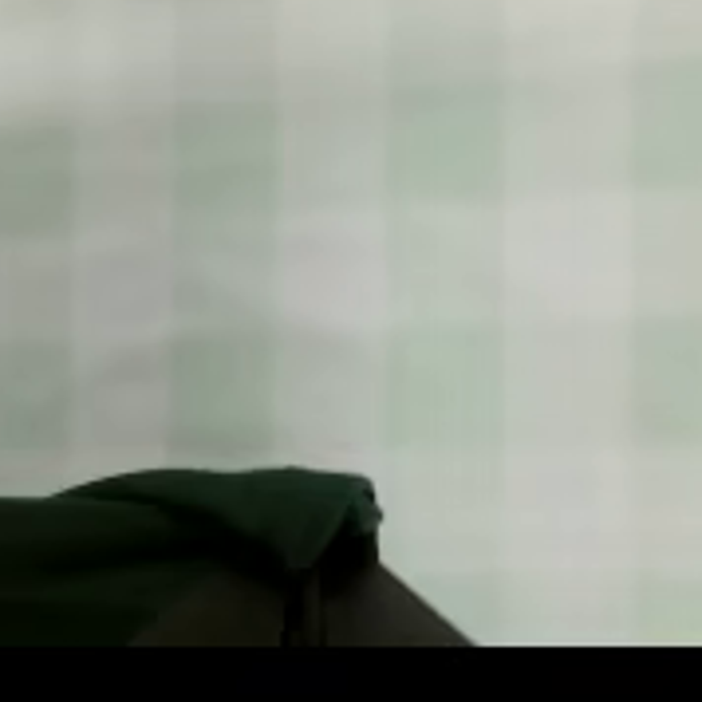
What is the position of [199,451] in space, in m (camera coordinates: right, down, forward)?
(-0.054, 0.036, 0.319)

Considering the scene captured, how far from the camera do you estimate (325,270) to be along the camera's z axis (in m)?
0.32

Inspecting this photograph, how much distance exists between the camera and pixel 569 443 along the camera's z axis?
0.969 ft

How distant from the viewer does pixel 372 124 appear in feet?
1.03

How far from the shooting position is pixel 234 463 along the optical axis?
315mm

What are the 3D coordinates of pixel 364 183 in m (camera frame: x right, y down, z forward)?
(0.005, -0.058, 0.314)

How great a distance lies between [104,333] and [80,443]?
0.04 meters

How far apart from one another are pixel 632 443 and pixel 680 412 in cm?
1.7

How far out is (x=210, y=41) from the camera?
1.078 feet

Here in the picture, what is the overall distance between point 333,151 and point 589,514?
0.488ft

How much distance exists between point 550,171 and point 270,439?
0.13m

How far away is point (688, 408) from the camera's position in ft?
0.95

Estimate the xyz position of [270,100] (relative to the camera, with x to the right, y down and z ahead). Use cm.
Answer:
(-2.9, -8.9, 32.2)

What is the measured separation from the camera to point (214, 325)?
32.1cm

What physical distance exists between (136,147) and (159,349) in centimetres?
7.5

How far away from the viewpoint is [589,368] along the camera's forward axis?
0.973 feet

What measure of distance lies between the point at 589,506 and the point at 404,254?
0.10 meters

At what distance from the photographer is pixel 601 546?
0.29m
